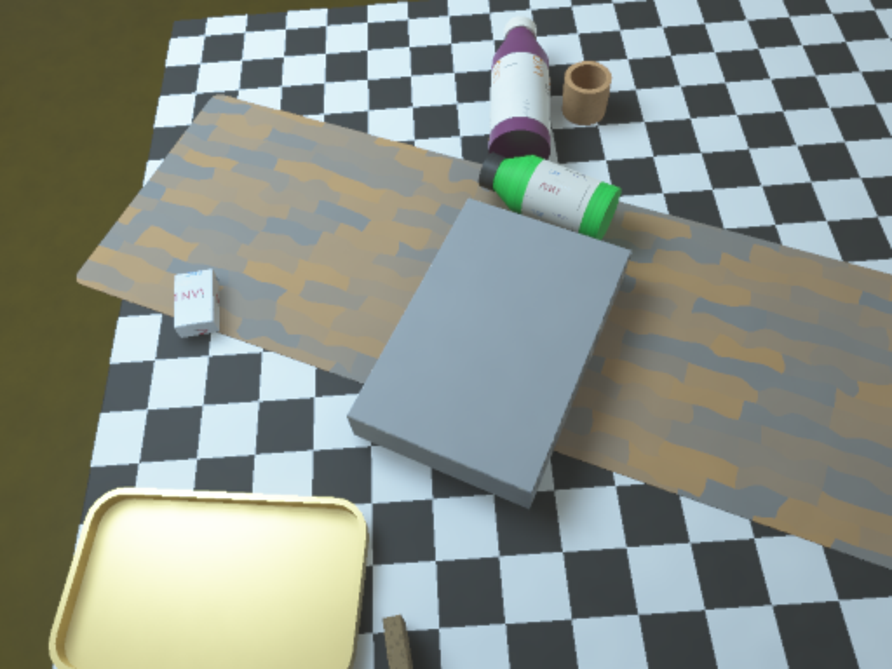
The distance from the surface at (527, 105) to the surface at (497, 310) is 7.6 in.
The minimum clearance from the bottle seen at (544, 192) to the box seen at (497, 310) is 0.3 in.
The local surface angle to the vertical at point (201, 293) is 90°.
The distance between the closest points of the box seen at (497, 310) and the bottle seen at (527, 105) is 2.3 in.
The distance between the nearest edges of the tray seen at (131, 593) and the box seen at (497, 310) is 1.9 in.
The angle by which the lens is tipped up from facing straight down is 30°.
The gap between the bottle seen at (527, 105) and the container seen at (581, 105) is 0.5 in.
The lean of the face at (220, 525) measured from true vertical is 90°.
